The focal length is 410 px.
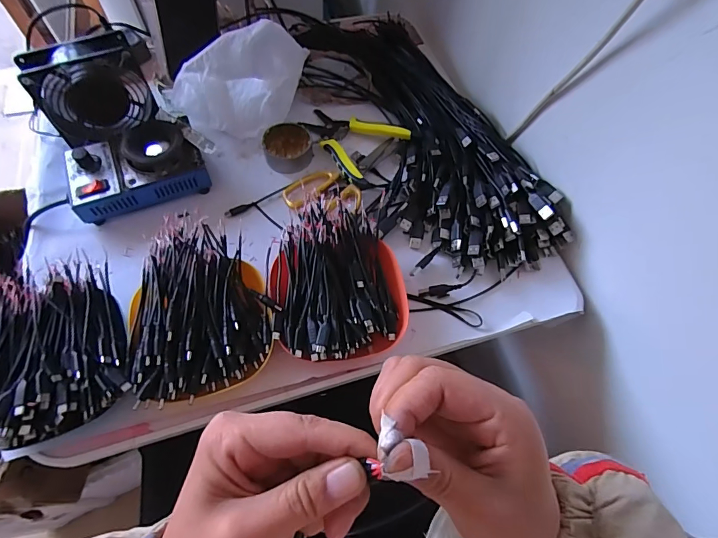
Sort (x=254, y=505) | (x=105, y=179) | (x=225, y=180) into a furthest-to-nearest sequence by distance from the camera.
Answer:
(x=225, y=180), (x=105, y=179), (x=254, y=505)

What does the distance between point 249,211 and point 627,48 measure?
0.414m

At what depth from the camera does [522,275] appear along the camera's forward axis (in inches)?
18.82

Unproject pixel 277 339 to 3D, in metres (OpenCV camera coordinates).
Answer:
(-0.079, 0.068, 0.403)

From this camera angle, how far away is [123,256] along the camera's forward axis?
47.3 centimetres

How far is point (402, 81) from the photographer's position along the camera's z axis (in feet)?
1.957

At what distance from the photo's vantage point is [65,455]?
37.7cm

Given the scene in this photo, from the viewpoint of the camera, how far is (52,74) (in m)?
0.468

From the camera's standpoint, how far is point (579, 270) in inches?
18.89

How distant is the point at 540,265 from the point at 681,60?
0.747 feet

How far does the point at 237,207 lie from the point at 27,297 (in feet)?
0.740

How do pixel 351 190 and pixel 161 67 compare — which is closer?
pixel 351 190

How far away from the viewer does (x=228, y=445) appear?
19.2cm

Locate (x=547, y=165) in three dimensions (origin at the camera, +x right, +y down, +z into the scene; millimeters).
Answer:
(222, -122, 487)

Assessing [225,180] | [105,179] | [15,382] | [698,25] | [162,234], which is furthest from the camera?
[225,180]

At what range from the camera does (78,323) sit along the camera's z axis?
15.30 inches

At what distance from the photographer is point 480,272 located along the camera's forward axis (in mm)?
470

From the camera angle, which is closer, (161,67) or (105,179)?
(105,179)

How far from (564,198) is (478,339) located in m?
0.192

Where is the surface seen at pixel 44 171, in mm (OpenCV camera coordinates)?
(-395, -123, 521)

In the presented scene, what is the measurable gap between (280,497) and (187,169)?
1.342 feet

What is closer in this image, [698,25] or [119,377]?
[698,25]

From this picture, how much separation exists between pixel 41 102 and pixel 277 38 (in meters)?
0.280
